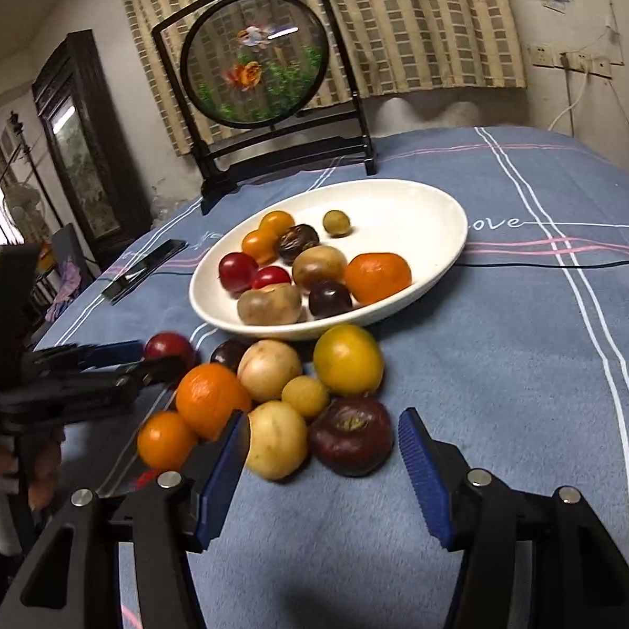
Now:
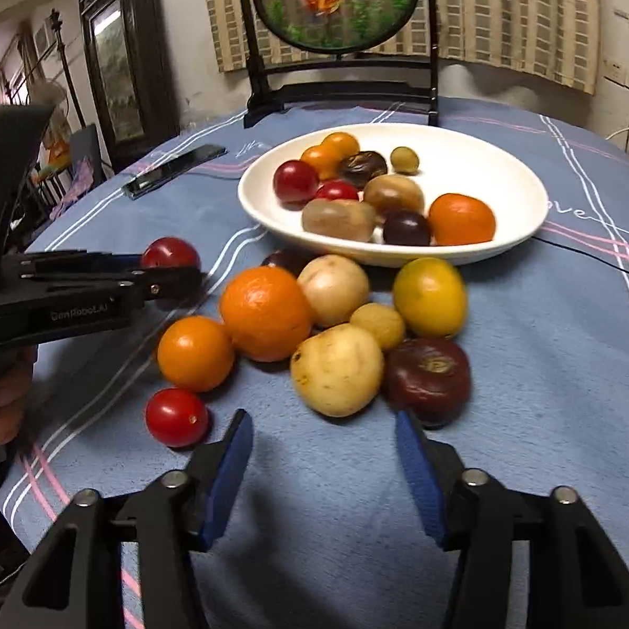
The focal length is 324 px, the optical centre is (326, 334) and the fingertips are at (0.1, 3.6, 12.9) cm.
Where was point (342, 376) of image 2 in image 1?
[266, 447]
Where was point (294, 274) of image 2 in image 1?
[233, 364]
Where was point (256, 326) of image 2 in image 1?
[202, 416]
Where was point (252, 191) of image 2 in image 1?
[203, 289]
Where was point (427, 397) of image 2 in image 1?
[342, 453]
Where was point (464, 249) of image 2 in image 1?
[379, 306]
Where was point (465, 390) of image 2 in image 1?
[380, 439]
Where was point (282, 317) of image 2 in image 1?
[222, 405]
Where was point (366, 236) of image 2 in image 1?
[291, 315]
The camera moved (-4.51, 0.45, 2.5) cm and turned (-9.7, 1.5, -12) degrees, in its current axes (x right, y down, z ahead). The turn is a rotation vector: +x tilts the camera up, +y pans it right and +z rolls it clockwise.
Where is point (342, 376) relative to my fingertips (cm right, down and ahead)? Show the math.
Same point in image 1: (266, 447)
Lens distortion: small
With the camera's turn undone = (266, 447) rotated by (9.7, -1.5, 12) degrees = (244, 374)
Disparity in x = 244 − 342 = -98 px
Pixels from centre = 244 − 326 = -82 px
Depth = (focal length × move right − pixels from centre × move ahead) / disparity = (324 × (-4.51) − (-82) × 2.5) / (-98) = (-1461.24 − (-205)) / (-98) = -1256.24 / (-98) = 12.8 cm
Right of the camera = (x − centre x) × depth / focal length = (342 − 326) × 12.8 / 324 = 0.6 cm
Down from the camera = (y − centre y) × depth / focal length = (376 − 334) × 12.8 / 324 = 1.7 cm
From the fingertips = (right, down, depth) − fingertips = (0.6, 1.7, 12.8) − (0.1, 3.6, 12.9) = (0.5, -1.9, -0.1) cm
Would closing now pinch that exact spot? no
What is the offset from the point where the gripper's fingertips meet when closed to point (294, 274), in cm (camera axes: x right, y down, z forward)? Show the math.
Same point in image 1: (233, 364)
Lens distortion: small
With the camera's turn undone = (233, 364) rotated by (9.7, -1.5, 12) degrees = (225, 288)
Disparity in x = 225 − 294 = -69 px
Pixels from centre = 225 − 326 = -101 px
Depth = (focal length × move right − pixels from centre × move ahead) / disparity = (324 × (-4.51) − (-101) × 2.5) / (-69) = (-1461.24 − (-252.5)) / (-69) = -1208.74 / (-69) = 17.5 cm
Right of the camera = (x − centre x) × depth / focal length = (294 − 326) × 17.5 / 324 = -1.7 cm
Down from the camera = (y − centre y) × depth / focal length = (274 − 334) × 17.5 / 324 = -3.2 cm
From the fingertips = (right, down, depth) − fingertips = (-1.7, -3.2, 17.5) − (0.1, 3.6, 12.9) = (-1.8, -6.8, 4.6) cm
Would closing now pinch that exact spot? no
